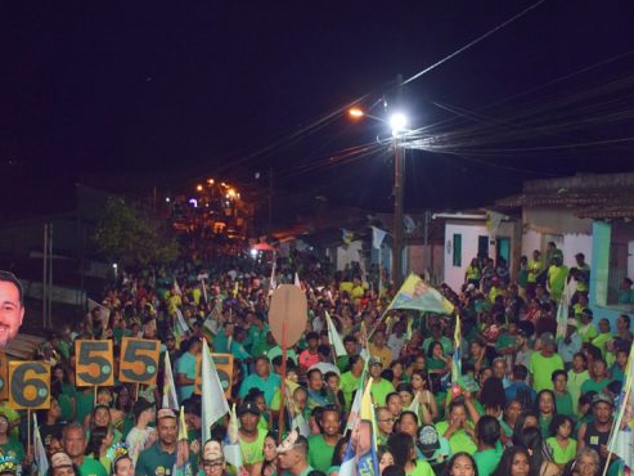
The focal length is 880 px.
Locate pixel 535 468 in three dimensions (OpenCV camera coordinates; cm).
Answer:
(179, 189, 716)

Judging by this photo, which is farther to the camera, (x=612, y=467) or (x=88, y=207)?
(x=88, y=207)

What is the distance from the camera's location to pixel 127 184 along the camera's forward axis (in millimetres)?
66124

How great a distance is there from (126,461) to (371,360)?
437cm

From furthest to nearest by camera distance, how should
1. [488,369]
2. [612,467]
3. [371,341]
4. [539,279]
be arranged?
[539,279], [371,341], [488,369], [612,467]

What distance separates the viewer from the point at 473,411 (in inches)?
345

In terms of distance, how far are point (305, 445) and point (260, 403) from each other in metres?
2.32

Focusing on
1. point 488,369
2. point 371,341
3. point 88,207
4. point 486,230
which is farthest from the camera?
point 88,207

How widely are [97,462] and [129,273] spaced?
26.8 meters

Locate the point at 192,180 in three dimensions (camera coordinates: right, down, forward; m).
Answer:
(-7.99, -3.66, 56.63)

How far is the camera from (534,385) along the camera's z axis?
35.8 feet

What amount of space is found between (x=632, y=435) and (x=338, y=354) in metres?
5.55

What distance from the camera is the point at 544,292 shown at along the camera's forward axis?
56.5ft

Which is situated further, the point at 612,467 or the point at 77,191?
the point at 77,191

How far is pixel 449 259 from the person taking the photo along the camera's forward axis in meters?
29.5

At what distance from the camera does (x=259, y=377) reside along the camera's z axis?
33.9 ft

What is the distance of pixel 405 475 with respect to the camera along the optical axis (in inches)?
260

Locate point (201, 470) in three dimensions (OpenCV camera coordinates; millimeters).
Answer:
(-974, 1953, 7360)

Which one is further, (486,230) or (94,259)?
(94,259)

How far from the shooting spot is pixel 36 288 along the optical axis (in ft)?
104

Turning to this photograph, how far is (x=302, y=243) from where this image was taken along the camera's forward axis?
140 feet

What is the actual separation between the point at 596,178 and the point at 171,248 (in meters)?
21.0

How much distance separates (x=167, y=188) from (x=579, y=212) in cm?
4172
